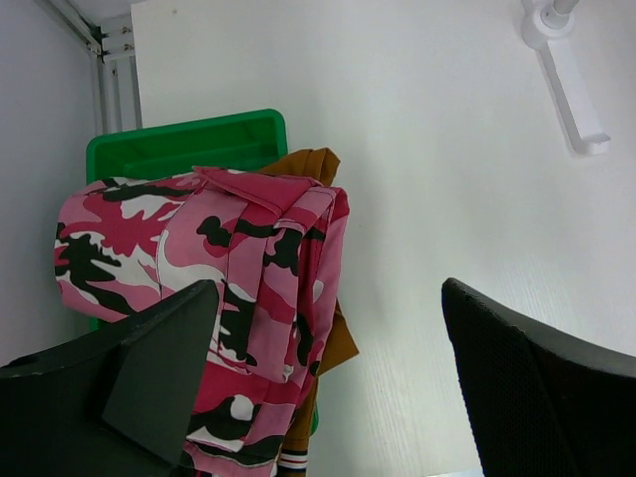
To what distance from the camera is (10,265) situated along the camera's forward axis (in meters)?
0.393

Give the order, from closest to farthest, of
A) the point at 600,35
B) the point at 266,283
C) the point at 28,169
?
the point at 266,283 < the point at 28,169 < the point at 600,35

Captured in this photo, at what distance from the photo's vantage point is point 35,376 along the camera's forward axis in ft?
0.199

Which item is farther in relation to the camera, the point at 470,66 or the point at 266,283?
the point at 470,66

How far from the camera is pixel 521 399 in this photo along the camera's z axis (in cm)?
8.7

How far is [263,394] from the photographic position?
0.360 metres

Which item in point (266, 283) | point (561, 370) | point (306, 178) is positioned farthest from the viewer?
point (306, 178)

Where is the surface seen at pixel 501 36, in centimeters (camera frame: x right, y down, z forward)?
(24.0, -27.4, 51.8)

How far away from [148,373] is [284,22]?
566 mm

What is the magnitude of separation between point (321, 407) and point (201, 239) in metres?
0.256

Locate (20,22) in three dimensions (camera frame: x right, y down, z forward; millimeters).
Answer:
(-371, -265, 472)

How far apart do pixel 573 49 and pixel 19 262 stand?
0.715 metres

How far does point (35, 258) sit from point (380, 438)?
0.440 metres

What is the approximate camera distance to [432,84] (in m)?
0.514

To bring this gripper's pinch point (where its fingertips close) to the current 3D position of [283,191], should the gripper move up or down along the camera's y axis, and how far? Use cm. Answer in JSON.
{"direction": "up", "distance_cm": 6.1}

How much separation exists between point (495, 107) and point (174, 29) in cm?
46.5

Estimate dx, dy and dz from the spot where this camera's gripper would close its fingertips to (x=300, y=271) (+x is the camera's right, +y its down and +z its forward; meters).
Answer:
(-0.022, 0.011, 0.216)

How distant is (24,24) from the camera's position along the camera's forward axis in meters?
0.477

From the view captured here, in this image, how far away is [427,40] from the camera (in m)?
0.525

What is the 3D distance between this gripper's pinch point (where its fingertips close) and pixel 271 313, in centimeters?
19.3

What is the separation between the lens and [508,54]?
20.20 inches

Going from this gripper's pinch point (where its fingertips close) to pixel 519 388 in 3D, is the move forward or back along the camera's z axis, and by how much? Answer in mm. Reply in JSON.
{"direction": "back", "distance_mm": 61}

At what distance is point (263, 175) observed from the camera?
1.190ft

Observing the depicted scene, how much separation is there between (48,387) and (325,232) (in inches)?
12.19

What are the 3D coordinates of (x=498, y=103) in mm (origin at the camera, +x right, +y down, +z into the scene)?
(229, -177, 503)

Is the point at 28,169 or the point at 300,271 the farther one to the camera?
the point at 28,169

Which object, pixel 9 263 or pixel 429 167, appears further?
pixel 429 167
